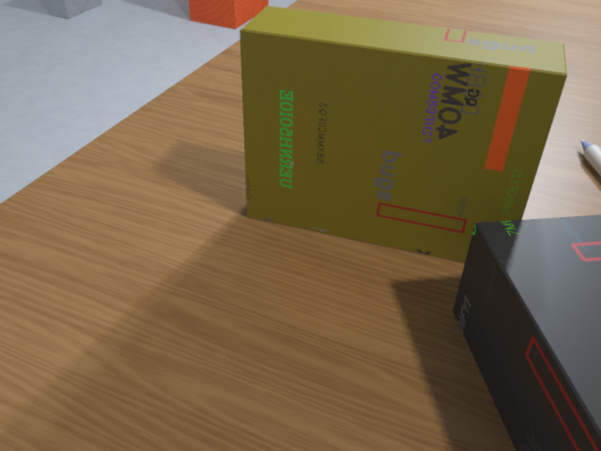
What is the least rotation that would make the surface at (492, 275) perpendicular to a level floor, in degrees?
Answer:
0
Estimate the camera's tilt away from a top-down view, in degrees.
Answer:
52
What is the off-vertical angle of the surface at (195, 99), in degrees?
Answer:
90
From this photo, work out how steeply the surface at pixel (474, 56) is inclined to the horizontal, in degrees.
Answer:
2
